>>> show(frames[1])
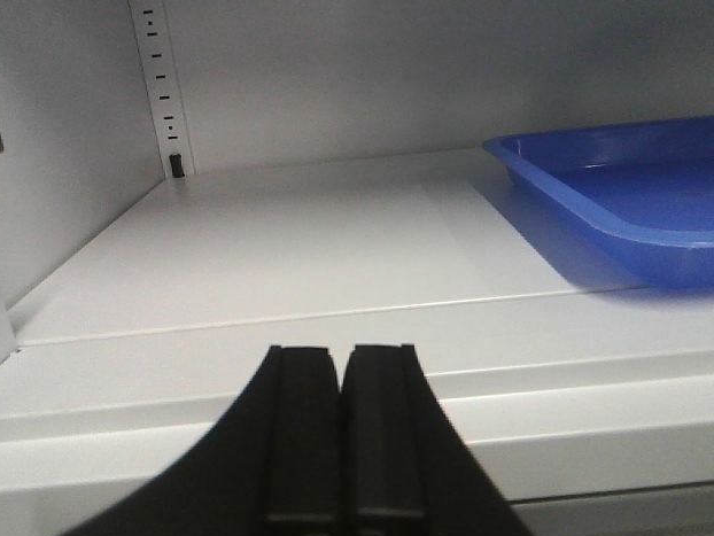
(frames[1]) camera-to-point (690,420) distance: 17 cm.
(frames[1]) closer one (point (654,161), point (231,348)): Point (231,348).
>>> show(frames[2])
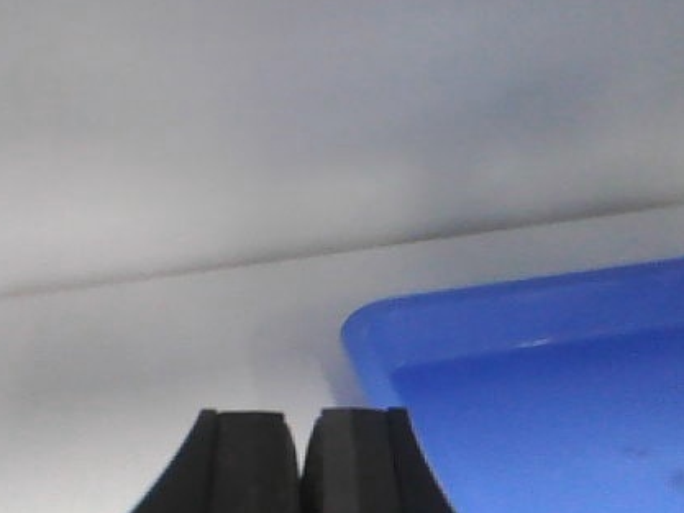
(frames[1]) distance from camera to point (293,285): 29 cm.
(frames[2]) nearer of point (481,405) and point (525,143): Point (481,405).
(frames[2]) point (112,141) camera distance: 50 cm.
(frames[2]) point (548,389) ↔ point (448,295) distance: 7 cm.
